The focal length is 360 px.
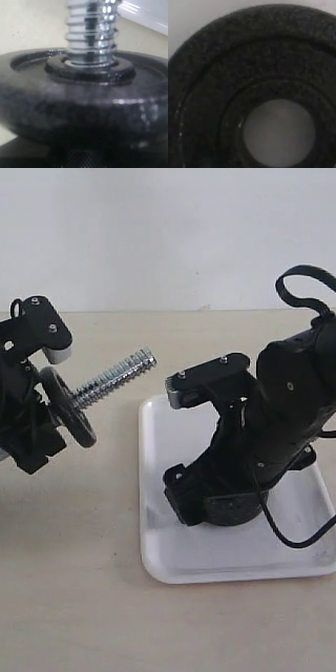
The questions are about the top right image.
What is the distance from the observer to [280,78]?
12.2 cm

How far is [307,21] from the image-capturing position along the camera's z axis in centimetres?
12.0

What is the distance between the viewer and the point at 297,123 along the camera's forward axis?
0.432 feet

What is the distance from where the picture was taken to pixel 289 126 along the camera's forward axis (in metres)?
0.132

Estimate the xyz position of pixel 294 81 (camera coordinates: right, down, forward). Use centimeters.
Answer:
(1.4, -0.1, 12.1)

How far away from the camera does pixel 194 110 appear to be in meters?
0.123

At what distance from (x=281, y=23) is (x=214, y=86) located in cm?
3.1

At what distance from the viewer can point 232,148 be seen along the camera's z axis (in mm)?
123

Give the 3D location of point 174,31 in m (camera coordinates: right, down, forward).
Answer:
(-0.029, -0.020, 0.135)

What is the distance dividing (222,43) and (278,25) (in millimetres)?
20

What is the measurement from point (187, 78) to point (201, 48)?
11mm

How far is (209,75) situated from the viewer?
0.123 m

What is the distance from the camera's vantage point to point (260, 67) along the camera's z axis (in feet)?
0.402

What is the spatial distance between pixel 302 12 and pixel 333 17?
11 millimetres

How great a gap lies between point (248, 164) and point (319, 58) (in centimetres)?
4.3

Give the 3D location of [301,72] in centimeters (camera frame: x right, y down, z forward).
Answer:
(1.7, -0.4, 12.2)

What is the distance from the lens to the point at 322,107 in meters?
0.121

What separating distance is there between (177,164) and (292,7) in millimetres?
65
